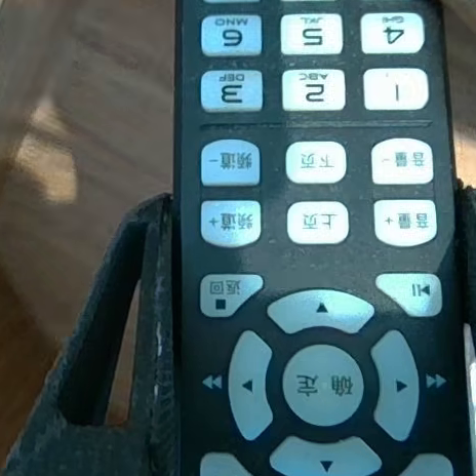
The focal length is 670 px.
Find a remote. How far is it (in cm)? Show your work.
Position in the image: (312, 48)
Edge pixels: (177, 215), (455, 211)
Apparent span = √((455 - 177)² + (215 - 211)²) = 278 px
Physical span ≈ 3.7 cm
Distance from the camera = focal length · physical span / apparent span = 670 · 3.7 / 278 = 8.9 cm
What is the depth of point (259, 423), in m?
0.09
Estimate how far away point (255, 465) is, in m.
0.08
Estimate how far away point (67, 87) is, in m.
0.21
